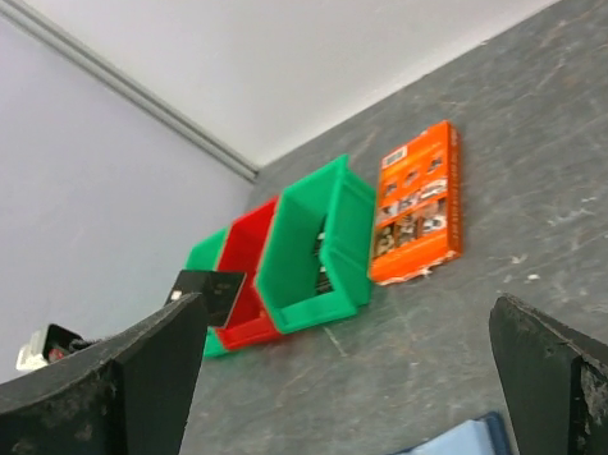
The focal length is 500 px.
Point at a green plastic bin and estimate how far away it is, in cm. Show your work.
Location: (292, 262)
Edge pixels: (311, 325), (318, 170)
Size in pixels = sqrt((318 - 311)^2 + (325 - 170)^2) = 155 px
Real size ≈ 18.5 cm
Depth = focal length * real size / size in pixels = 500 * 18.5 / 155 = 59.7 cm
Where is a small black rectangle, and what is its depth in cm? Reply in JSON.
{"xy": [220, 288], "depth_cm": 47.8}
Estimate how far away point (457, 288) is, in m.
0.457
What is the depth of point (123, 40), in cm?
82.1
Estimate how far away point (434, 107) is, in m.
0.636
